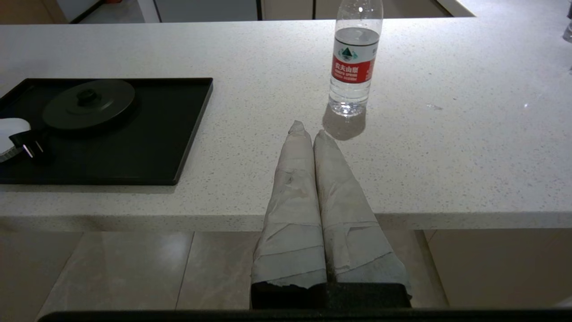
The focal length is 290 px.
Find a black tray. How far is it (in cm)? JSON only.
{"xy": [134, 154], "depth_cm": 40.9}
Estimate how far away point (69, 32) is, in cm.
71.8
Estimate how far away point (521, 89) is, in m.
0.500
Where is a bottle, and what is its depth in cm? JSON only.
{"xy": [360, 12], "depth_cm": 35.9}
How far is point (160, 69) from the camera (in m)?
0.577
